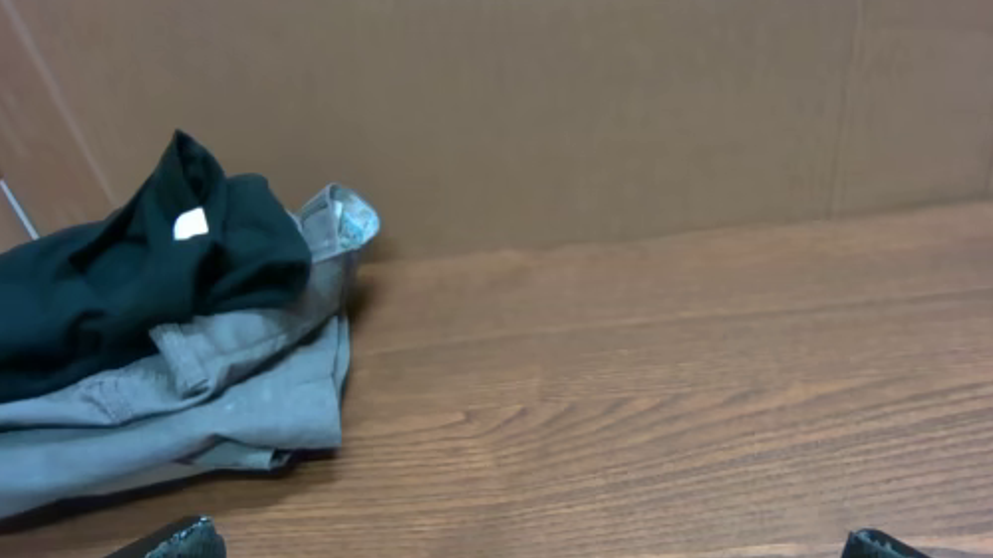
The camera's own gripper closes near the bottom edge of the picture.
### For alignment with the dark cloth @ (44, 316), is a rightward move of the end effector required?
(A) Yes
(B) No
(B)

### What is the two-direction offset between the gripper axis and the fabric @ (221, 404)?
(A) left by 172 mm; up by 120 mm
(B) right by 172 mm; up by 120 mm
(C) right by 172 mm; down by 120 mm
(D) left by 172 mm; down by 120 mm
(D)

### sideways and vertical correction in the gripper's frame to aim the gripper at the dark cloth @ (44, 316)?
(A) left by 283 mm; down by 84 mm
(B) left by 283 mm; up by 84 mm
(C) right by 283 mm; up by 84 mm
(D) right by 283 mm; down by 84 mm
(A)

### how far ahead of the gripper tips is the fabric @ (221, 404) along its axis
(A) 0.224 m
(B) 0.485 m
(A)

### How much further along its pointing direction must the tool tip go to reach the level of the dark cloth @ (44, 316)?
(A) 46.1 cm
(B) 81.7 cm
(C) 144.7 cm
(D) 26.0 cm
(D)

